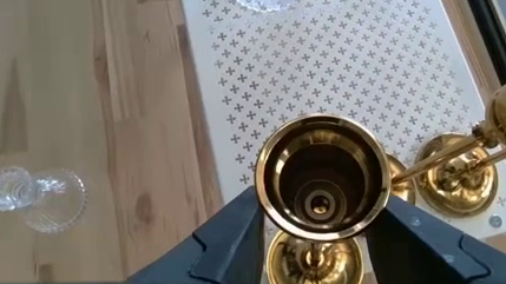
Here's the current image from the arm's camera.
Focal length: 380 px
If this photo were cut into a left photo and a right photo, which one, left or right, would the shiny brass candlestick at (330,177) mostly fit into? right
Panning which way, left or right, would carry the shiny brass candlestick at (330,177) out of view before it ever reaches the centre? left
